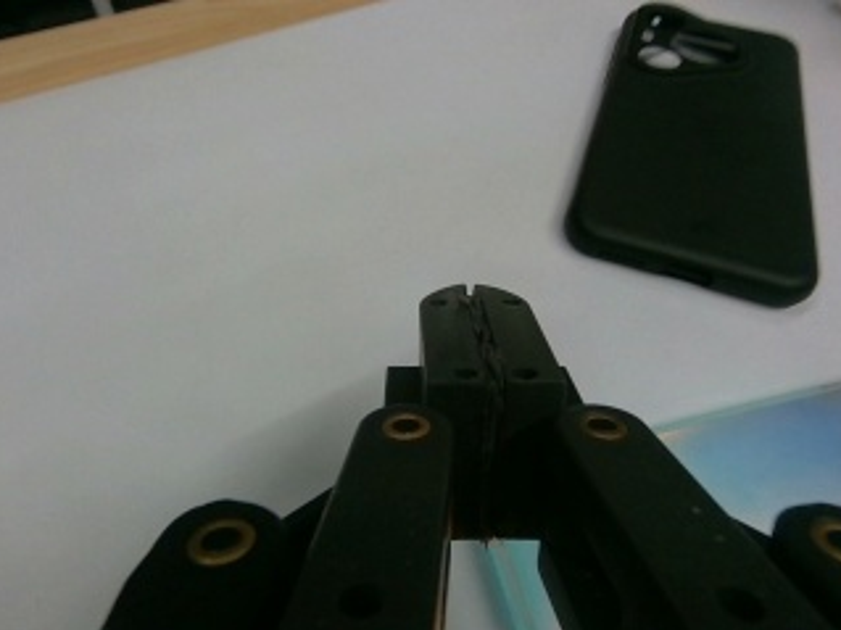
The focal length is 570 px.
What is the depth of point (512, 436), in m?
0.079
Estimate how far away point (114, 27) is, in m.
0.301
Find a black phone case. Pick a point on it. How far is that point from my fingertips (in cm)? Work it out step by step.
Where the fingertips would meet: at (465, 355), depth ~ 11.4 cm
Black phone case: at (689, 209), depth ~ 18.4 cm
Forward = object depth - fingertip depth = 18.4 - 11.4 = 7.0 cm
Right of the fingertips ~ 7.8 cm
Down from the fingertips ~ -4.2 cm
Distance = sqrt(forward**2 + right**2 + down**2) = sqrt(7.0**2 + 7.8**2 + (-4.2)**2) = 11.3 cm
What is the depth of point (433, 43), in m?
0.263
